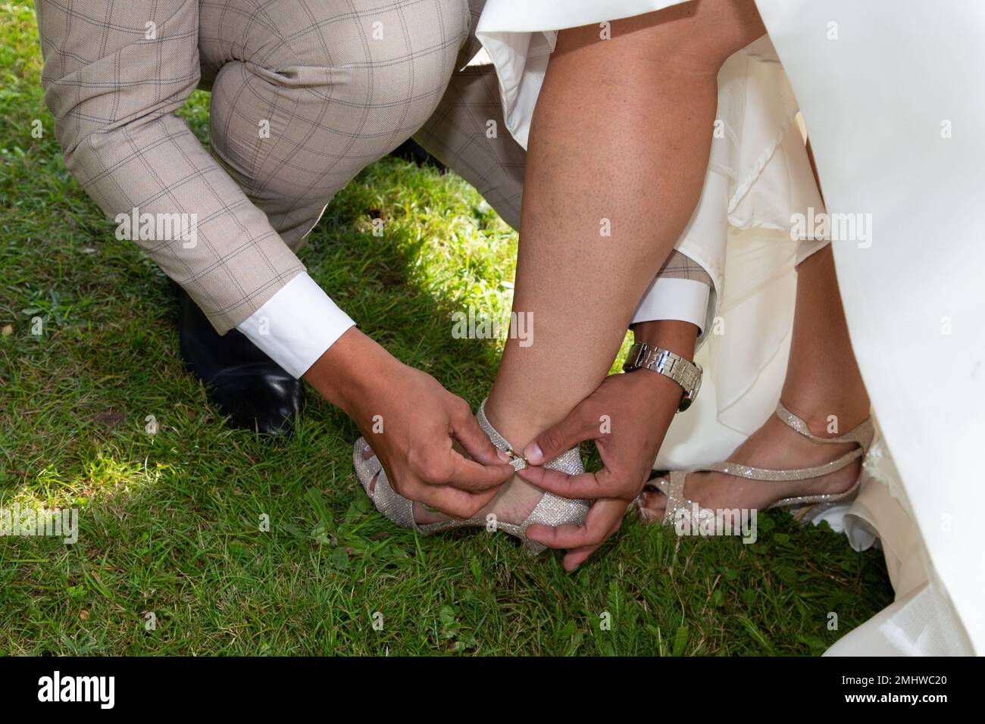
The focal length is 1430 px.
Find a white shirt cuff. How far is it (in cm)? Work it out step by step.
Location: (296, 325)
Edges: (254, 344), (335, 305)
Apparent size = √((335 - 254)² + (344 - 305)²) = 90 px
Real size ≈ 7.3 cm
Distance from the camera = focal length · real size / apparent size = 1430 · 7.3 / 90 = 116.0 cm
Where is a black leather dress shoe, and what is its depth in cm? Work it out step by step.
Location: (239, 374)
Edges: (178, 315), (292, 428)
Apparent size = √((292 - 178)² + (428 - 315)²) = 161 px
Real size ≈ 15.6 cm
Distance from the camera = focal length · real size / apparent size = 1430 · 15.6 / 161 = 138.6 cm
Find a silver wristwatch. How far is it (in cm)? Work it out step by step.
Location: (667, 369)
Edges: (630, 347), (700, 388)
Apparent size = √((700 - 630)² + (388 - 347)²) = 81 px
Real size ≈ 7.3 cm
Distance from the camera = focal length · real size / apparent size = 1430 · 7.3 / 81 = 128.9 cm
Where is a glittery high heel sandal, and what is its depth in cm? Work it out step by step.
Location: (540, 513)
Edges: (363, 487), (587, 504)
Apparent size = √((587 - 363)² + (504 - 487)²) = 225 px
Real size ≈ 20.4 cm
Distance from the camera = focal length · real size / apparent size = 1430 · 20.4 / 225 = 129.7 cm
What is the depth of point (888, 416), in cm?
105.0
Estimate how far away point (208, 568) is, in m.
1.258
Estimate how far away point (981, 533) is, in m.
1.015
